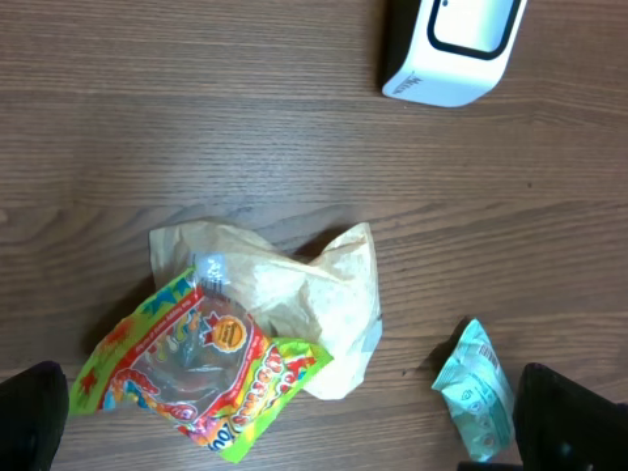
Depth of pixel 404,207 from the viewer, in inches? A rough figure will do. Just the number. 16
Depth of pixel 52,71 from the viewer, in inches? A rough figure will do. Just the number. 12
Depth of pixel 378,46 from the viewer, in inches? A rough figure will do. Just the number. 15
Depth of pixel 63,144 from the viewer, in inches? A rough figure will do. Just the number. 12
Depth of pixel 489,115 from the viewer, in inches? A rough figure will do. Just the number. 17
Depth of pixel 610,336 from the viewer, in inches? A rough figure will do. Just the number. 19
